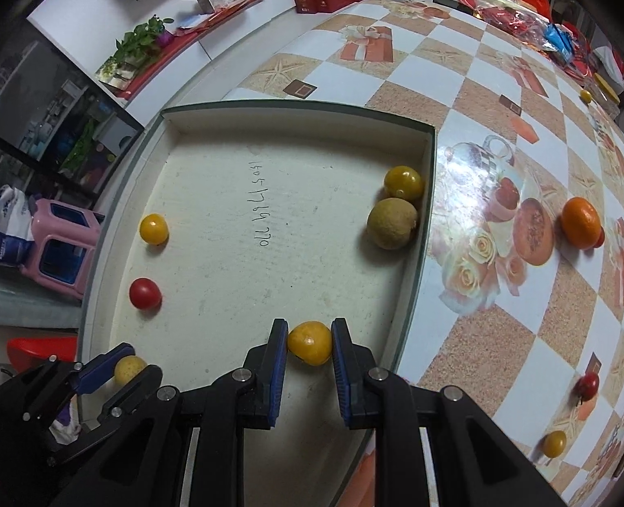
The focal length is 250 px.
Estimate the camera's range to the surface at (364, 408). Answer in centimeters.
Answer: 6 cm.
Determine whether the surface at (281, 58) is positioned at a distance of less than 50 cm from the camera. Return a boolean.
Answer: True
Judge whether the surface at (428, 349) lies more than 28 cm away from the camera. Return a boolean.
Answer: False
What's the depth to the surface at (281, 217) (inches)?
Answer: 6 in.
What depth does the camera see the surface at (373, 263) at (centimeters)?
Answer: 14 cm.
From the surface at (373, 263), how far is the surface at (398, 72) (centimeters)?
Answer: 18 cm.
